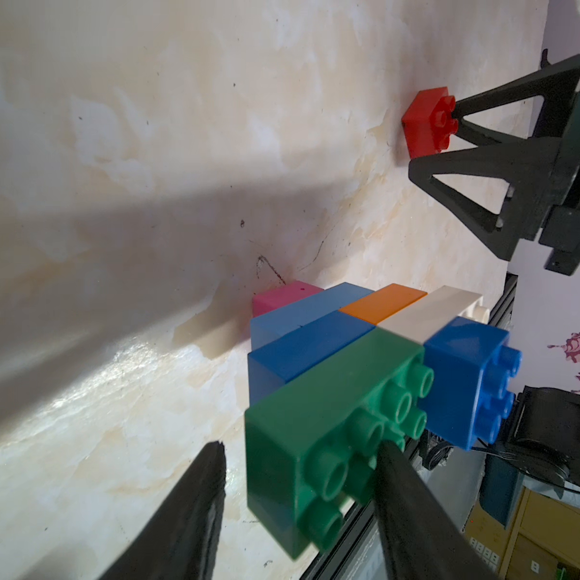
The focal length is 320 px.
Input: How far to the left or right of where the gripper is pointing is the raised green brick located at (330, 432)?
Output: right 0.8 cm
